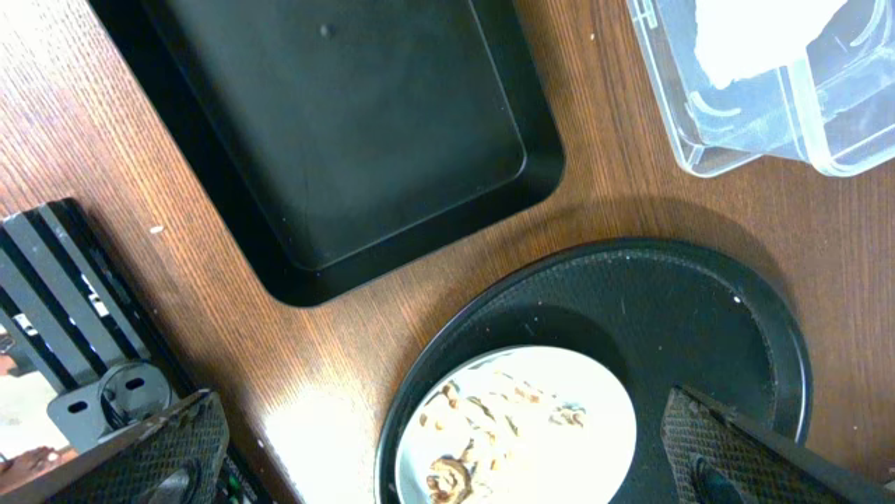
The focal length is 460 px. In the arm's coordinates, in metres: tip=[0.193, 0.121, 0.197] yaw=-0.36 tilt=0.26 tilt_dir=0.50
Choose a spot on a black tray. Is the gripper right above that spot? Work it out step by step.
Black tray: pixel (355, 112)
Where the gripper would land: (391, 222)
Error right in the image ≈ -0.019 m
Error up in the image ≈ 0.069 m
Image right, in the arm's axes = (cos(yaw), sin(yaw)) = (cos(-0.36), sin(-0.36)) = (0.936, -0.352)
Image up, in the arm's axes = (-sin(yaw), cos(yaw)) = (0.352, 0.936)
Move = error right × image right + error up × image up = -0.019 × (0.936, -0.352) + 0.069 × (0.352, 0.936) = (0.007, 0.071) m
Goal = tip + move = (0.193, 0.121) + (0.007, 0.071) = (0.200, 0.192) m
Length of the move = √(0.007² + 0.071²) = 0.071 m
Lined up (within 0.02 m)? 0.071 ≥ 0.02, so no
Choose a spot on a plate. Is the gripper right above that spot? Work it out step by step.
Plate: pixel (561, 371)
Where the gripper would land: (391, 222)
Error right in the image ≈ 0.123 m
Error up in the image ≈ -0.115 m
Image right, in the arm's axes = (cos(yaw), sin(yaw)) = (cos(-0.36), sin(-0.36)) = (0.936, -0.352)
Image up, in the arm's axes = (-sin(yaw), cos(yaw)) = (0.352, 0.936)
Move = error right × image right + error up × image up = 0.123 × (0.936, -0.352) + (-0.115) × (0.352, 0.936) = (0.075, -0.151) m
Goal = tip + move = (0.193, 0.121) + (0.075, -0.151) = (0.268, -0.030) m
Length of the move = √(0.075² + (-0.151)²) = 0.169 m
Lined up (within 0.02 m)? 0.169 ≥ 0.02, so no
